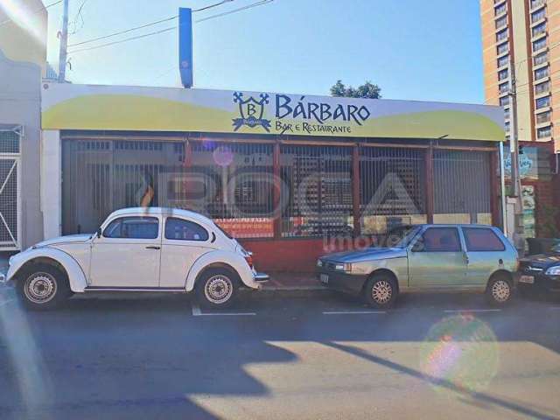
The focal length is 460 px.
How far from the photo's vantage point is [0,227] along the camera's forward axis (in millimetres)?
12016

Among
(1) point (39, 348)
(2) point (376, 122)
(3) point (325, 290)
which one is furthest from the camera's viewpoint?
(2) point (376, 122)

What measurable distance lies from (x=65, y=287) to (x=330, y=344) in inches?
176

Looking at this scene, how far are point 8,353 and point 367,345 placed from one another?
427cm

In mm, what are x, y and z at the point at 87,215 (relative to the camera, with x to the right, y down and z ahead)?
(-4788, 142, 11484)

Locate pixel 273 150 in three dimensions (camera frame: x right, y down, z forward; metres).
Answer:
(-0.18, -1.61, 12.38)

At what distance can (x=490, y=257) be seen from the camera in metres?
8.82

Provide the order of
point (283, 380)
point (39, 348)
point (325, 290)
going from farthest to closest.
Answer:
1. point (325, 290)
2. point (39, 348)
3. point (283, 380)

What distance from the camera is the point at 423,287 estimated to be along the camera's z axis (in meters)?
8.53

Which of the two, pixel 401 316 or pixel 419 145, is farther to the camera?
pixel 419 145

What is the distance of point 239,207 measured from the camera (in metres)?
12.2

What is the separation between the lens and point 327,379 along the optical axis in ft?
15.3

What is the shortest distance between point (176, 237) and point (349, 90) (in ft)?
93.3

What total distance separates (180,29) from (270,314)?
326 inches

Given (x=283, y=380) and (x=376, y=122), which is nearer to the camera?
(x=283, y=380)

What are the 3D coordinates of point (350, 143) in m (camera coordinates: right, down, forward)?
(1.96, -1.84, 12.84)

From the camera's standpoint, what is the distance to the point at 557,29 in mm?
64250

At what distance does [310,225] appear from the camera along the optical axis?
1268 centimetres

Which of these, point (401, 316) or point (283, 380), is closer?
point (283, 380)

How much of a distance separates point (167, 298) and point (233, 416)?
5.51 meters

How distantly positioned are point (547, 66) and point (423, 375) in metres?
74.9

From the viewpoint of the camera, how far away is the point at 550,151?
16.2 metres

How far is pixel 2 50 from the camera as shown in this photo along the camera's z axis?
12.8 meters
